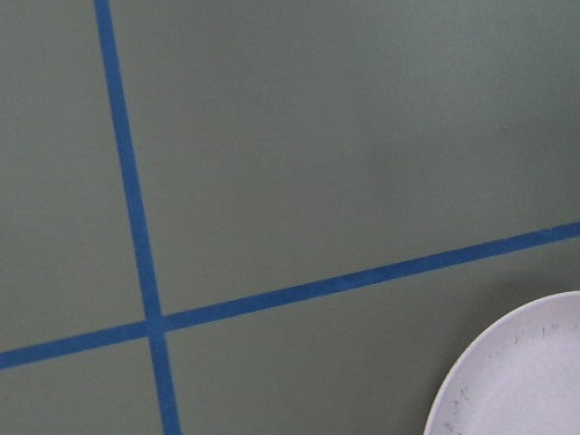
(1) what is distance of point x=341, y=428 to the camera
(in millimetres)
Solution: Roughly 321 mm.
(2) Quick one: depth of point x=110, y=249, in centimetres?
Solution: The camera is 33.1 cm from point x=110, y=249.
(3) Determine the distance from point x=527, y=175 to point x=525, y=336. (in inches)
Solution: Straight line: 4.2 in.
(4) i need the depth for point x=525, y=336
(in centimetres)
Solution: Its depth is about 32.9 cm.
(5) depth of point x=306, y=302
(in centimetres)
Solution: Its depth is about 33.4 cm.
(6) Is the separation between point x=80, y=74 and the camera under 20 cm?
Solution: No.
